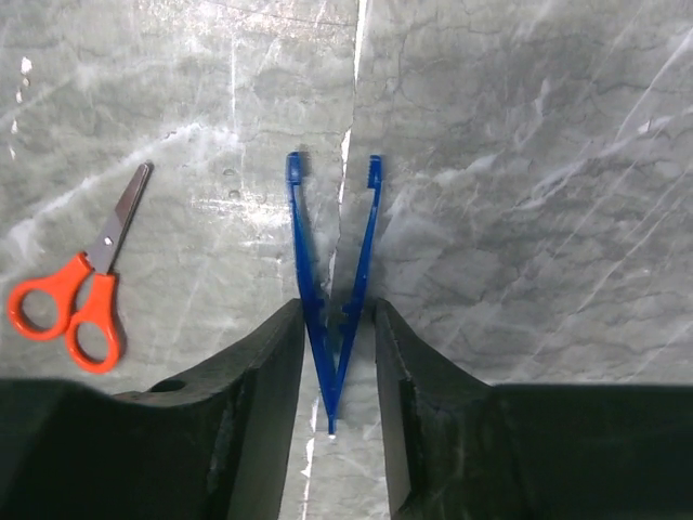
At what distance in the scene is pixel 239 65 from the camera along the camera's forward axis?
124 mm

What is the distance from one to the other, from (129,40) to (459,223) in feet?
0.37

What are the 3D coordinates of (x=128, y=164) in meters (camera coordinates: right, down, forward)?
(-0.074, -0.031, 0.138)

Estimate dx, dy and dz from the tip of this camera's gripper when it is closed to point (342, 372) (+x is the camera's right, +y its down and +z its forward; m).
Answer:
(0.001, 0.024, 0.008)

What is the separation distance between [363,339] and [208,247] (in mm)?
64

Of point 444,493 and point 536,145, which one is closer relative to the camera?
point 444,493

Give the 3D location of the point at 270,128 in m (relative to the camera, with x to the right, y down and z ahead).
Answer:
(-0.026, -0.039, 0.130)

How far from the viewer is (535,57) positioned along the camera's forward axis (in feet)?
0.38

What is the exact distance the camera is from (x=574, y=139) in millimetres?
123

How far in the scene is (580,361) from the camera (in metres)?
0.15

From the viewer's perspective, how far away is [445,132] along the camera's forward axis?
0.13m

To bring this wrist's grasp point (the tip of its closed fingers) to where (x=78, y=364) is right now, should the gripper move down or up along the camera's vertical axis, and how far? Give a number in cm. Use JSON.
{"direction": "down", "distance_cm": 2.5}

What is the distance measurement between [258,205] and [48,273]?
3.46 inches

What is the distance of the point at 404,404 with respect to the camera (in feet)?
0.21

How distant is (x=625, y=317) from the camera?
14.3 centimetres

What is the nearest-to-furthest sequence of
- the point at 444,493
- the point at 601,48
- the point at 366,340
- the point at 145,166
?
1. the point at 444,493
2. the point at 601,48
3. the point at 145,166
4. the point at 366,340

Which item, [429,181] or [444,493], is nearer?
[444,493]

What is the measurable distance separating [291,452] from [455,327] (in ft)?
0.30

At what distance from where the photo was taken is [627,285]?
0.14m

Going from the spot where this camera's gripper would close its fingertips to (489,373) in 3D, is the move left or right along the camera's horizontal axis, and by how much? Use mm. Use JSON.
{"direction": "right", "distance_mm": 55}

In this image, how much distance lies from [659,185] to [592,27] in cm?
5.1

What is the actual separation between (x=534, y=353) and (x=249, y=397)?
114mm

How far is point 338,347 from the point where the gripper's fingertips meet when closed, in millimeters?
16

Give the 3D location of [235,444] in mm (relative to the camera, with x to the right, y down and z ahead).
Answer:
(-18, 29, 66)

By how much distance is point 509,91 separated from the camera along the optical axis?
120 mm

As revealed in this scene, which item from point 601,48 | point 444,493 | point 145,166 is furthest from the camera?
point 145,166

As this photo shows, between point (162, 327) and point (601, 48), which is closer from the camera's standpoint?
point (601, 48)
